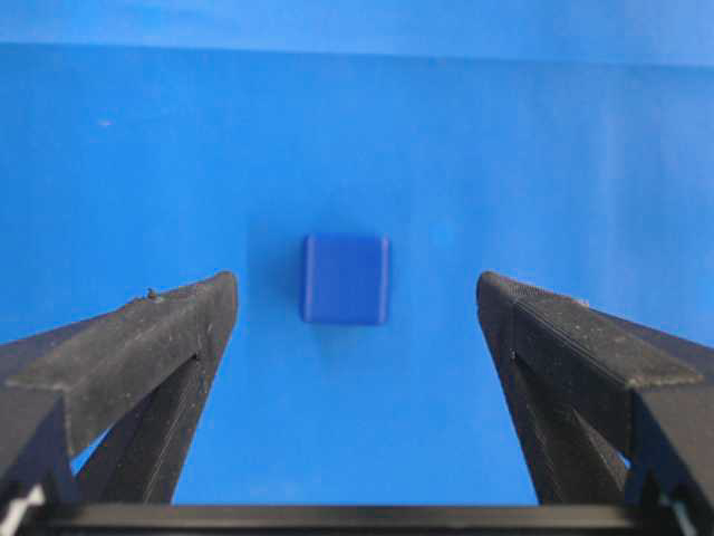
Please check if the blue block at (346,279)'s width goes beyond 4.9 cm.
No

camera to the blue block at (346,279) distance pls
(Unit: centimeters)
31.6 cm

